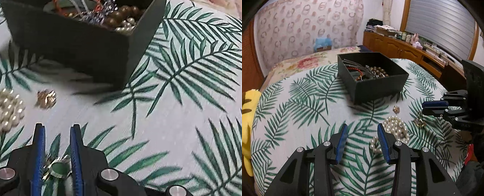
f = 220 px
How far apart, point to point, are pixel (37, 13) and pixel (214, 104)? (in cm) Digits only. 16.8
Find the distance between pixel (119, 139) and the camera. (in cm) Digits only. 15.9
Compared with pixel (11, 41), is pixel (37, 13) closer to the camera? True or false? true
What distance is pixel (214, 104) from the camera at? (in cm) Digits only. 18.5
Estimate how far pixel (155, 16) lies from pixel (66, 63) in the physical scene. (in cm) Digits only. 9.5
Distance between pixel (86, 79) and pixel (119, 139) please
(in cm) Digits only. 6.2
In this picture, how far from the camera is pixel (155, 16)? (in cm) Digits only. 19.9
